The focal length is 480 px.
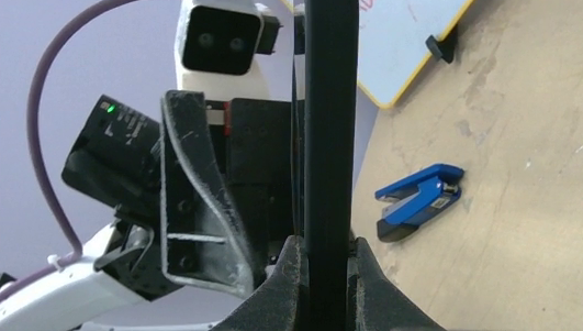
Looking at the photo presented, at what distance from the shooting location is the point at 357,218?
2.441 feet

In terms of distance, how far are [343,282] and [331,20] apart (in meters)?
0.056

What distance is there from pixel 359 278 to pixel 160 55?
28.25 inches

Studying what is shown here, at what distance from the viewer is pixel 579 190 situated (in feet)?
1.075

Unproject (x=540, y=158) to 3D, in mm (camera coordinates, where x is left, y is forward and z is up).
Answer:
(-207, 378, 6)

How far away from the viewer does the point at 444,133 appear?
55.0 centimetres

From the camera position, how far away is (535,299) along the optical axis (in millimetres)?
336

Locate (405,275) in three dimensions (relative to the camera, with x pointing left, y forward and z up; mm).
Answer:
(-133, 538, -128)

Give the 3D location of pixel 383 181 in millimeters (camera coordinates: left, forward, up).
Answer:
(-134, 680, -24)

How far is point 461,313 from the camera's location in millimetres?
418

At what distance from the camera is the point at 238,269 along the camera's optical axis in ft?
0.687

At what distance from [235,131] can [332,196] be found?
0.176 meters

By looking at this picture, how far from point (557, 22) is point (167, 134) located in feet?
1.161

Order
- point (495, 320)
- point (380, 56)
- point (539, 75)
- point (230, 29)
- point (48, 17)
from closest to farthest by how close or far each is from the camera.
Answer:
point (230, 29), point (495, 320), point (539, 75), point (380, 56), point (48, 17)

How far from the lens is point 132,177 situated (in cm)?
33.2

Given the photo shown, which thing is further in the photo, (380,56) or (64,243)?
(64,243)

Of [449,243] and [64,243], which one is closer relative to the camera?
[449,243]

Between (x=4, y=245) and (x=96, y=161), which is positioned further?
(x=4, y=245)

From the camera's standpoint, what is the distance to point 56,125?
2.434 feet

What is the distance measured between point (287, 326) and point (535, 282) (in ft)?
1.076

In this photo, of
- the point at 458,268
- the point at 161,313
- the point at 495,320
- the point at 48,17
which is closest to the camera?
the point at 495,320

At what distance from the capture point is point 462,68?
55.2 cm

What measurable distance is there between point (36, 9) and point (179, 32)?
21.52 inches
